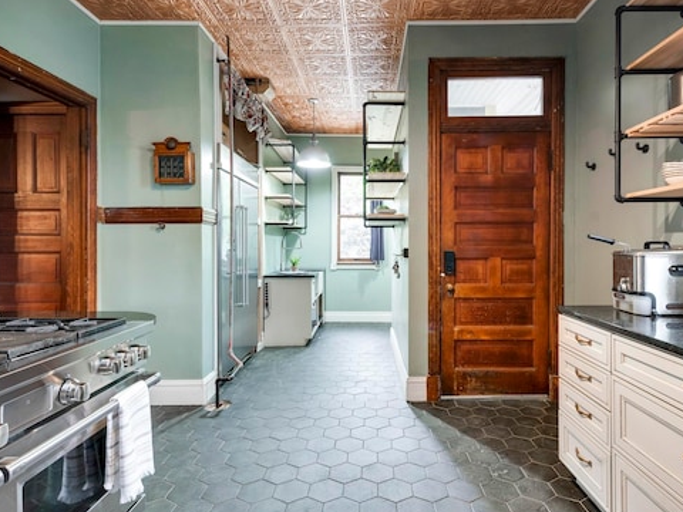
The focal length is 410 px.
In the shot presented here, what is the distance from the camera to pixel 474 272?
3.00 metres

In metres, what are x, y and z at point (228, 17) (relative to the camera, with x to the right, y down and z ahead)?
(-0.80, -1.72, 2.98)

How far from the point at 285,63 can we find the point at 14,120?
81.2 inches

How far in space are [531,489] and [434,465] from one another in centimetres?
48

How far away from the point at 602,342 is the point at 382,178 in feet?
7.47

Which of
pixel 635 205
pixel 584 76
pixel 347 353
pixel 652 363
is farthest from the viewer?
pixel 347 353

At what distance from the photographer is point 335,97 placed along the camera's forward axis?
459 centimetres

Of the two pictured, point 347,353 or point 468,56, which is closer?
point 468,56

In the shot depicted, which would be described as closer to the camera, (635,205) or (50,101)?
(635,205)

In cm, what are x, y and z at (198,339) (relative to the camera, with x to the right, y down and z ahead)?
(-104, 61, 315)

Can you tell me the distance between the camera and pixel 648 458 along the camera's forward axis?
1.36 m

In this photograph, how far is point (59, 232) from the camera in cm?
306

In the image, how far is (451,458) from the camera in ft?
7.38

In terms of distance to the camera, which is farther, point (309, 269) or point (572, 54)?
point (309, 269)

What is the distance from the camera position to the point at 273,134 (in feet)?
17.9

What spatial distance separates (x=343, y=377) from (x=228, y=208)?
1781 millimetres

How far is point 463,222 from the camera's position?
2999mm

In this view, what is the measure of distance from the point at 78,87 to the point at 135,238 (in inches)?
42.4

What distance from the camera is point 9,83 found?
112 inches

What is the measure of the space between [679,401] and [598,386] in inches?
18.5

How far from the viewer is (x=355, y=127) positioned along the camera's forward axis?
5.81 metres

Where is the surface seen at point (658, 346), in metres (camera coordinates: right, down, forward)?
(1.04, 0.30, 1.29)

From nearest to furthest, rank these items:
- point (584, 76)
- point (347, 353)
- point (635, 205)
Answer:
point (635, 205)
point (584, 76)
point (347, 353)
